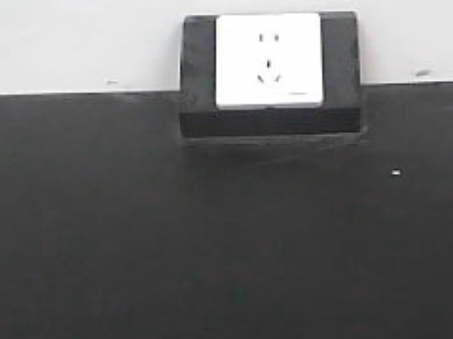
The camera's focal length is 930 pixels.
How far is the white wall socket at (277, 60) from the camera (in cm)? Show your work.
Physical size ≈ 8.4 cm
Edges: (216, 62), (320, 59)
Size in pixels = sqrt((320 - 216)^2 + (62 - 59)^2) = 104 px
Depth = focal length * physical size / size in pixels = 930 * 8.4 / 104 = 75.1 cm
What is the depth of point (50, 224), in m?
0.663
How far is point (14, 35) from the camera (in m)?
0.791
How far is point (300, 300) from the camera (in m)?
0.588
